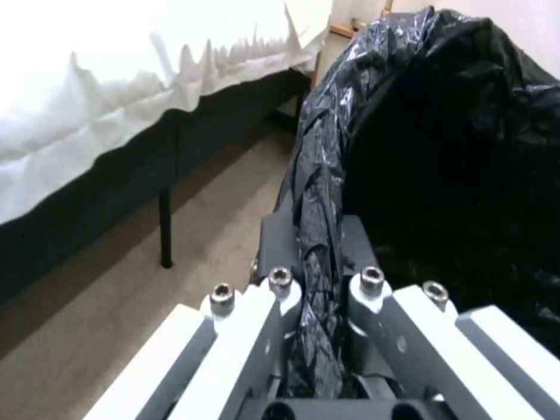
| lens-to-point 13,176 distance | 25 centimeters |
| nearer of point 399,214 and point 524,351 | Point 524,351 |
| distance between point 399,214 and point 363,307 | 14 centimeters |
